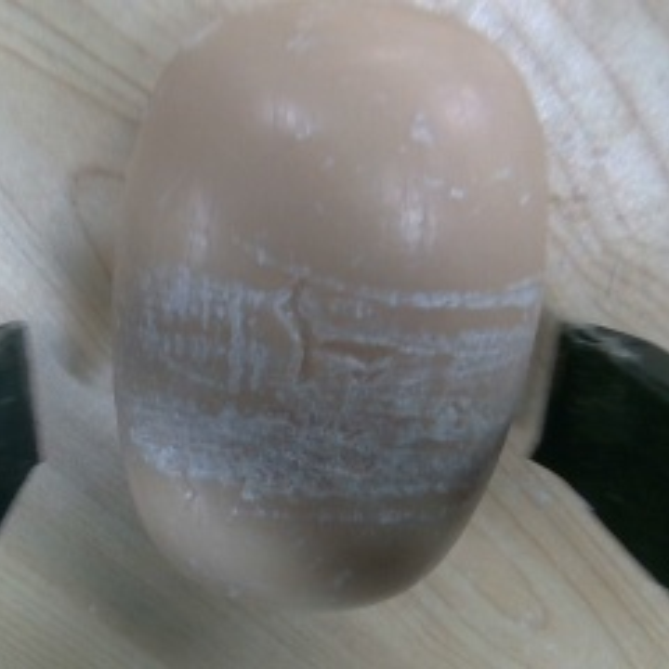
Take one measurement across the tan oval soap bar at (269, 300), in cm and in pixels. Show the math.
True size ≈ 5.3 cm
Opposite edges: (114, 291), (537, 317)
Apparent size = √((537 - 114)² + (317 - 291)²) = 424 px
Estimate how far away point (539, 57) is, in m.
0.08
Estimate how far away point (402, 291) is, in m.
0.07
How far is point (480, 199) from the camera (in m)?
0.07
